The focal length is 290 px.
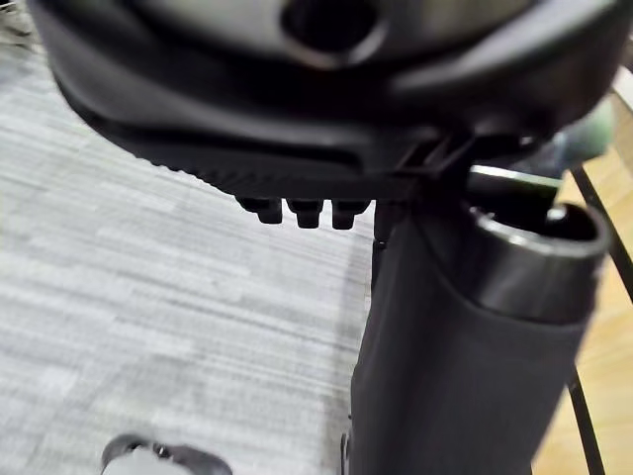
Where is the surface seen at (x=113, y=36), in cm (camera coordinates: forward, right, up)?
(3.6, -2.7, 2.7)

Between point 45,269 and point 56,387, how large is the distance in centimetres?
24.0

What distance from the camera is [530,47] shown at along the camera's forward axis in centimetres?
3.5

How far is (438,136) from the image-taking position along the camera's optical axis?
0.147ft

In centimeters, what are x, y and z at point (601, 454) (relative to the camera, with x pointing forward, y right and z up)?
(27.8, 26.3, -19.5)

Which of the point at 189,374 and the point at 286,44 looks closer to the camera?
the point at 286,44

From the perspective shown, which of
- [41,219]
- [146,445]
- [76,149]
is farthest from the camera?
[76,149]

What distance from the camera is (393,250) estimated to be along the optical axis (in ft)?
0.20

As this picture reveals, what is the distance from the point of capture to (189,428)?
510 millimetres

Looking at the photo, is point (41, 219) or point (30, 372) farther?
point (41, 219)

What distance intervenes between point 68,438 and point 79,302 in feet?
0.78

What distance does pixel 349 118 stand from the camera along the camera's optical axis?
1.69 inches

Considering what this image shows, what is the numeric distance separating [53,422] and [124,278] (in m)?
0.27

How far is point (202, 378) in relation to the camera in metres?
0.56

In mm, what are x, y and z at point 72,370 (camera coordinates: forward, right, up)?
(509, -441, -204)

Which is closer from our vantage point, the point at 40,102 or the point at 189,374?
the point at 189,374

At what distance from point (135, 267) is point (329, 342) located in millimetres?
448

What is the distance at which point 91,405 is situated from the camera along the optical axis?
1.613 ft

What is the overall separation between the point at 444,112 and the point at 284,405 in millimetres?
619

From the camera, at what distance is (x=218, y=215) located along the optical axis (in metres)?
0.77

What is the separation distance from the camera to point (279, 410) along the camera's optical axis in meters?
0.56

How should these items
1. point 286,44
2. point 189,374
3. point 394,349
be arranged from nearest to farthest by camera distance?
point 286,44 → point 394,349 → point 189,374

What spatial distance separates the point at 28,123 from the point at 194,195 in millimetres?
485
